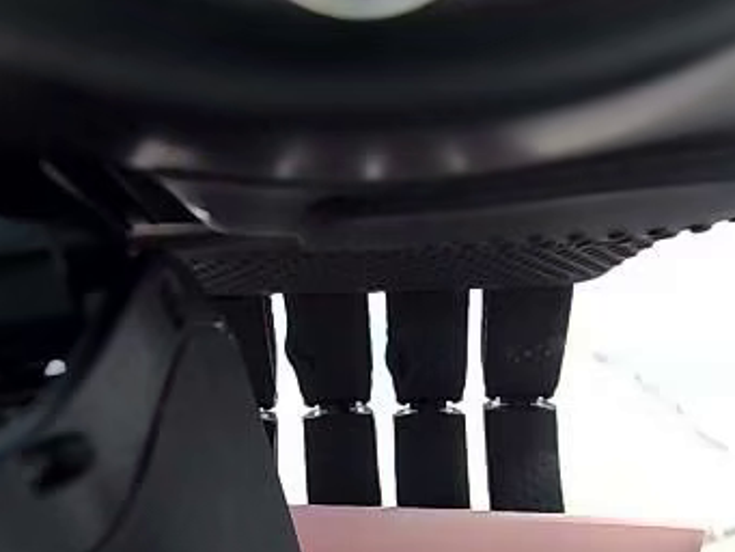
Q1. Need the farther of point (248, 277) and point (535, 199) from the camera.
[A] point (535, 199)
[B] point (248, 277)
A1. B

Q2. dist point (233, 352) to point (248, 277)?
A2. 0.015 m.

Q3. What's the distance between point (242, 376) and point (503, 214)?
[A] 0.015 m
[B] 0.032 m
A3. B

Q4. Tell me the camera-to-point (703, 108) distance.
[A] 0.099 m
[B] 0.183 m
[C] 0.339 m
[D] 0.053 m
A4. D

